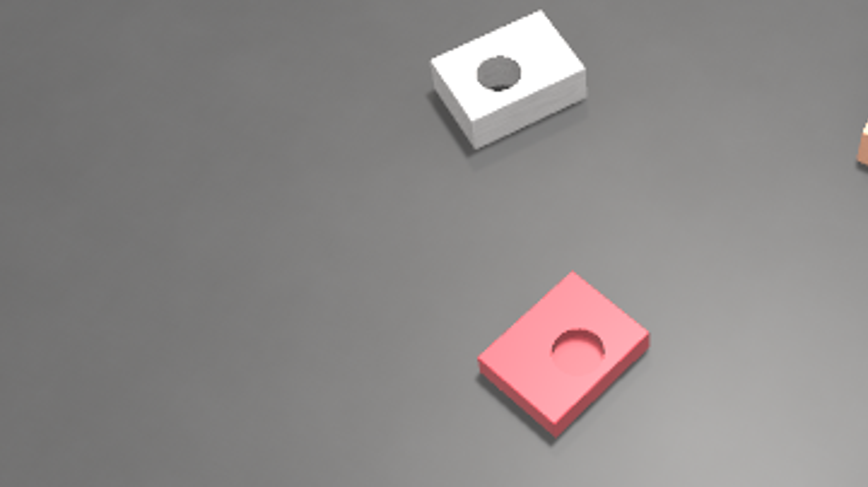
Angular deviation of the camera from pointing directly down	33 degrees
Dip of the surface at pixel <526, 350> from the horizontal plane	0 degrees
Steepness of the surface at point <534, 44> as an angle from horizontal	0 degrees
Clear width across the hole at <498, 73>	2.4 centimeters
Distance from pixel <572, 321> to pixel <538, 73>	14.7 centimeters
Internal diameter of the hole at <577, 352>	2.5 centimeters
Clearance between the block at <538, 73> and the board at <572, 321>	10.0 centimeters
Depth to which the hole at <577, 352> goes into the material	0.8 centimeters
